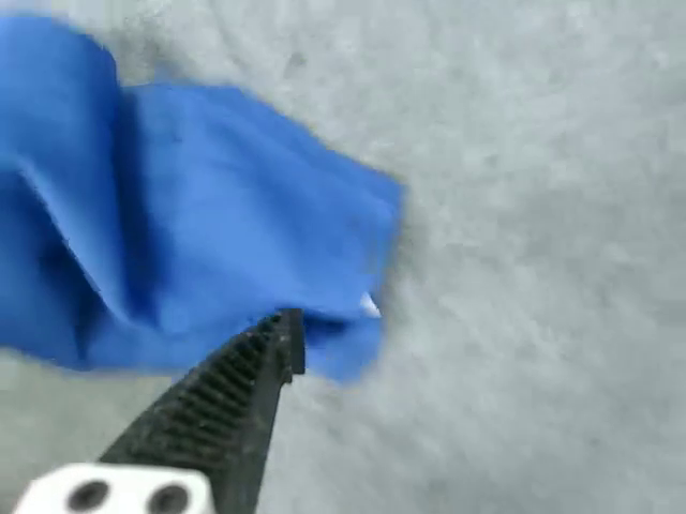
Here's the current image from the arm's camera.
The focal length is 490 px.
Prompt: which is nearer, the point at column 596, row 144 or the point at column 187, row 135
Response: The point at column 187, row 135.

Prompt: Estimate depth: the point at column 238, row 221. Report lengths in inches.
Response: 7.2 in.

Prompt: is the point at column 263, row 345 further away than 2 in from cam
Response: Yes.

Prompt: I need the actual distance from the point at column 187, row 135 to the point at column 263, row 345, not the on-screen one. Report lengths in inches.
Response: 3.8 in.

Prompt: Say the depth of the point at column 240, row 260. Report lengths in inches.
Response: 7.1 in.

Prompt: What depth does the camera see the point at column 597, row 269 at (inches)?
Response: 9.1 in.

Prompt: Work out how far the point at column 478, row 89 is from the camera's viewpoint. Report lengths in inches.
Response: 8.2 in.

Prompt: Taking depth into account, what's the distance between the point at column 478, row 89 and the point at column 596, row 144 (inches)?
Response: 2.3 in.

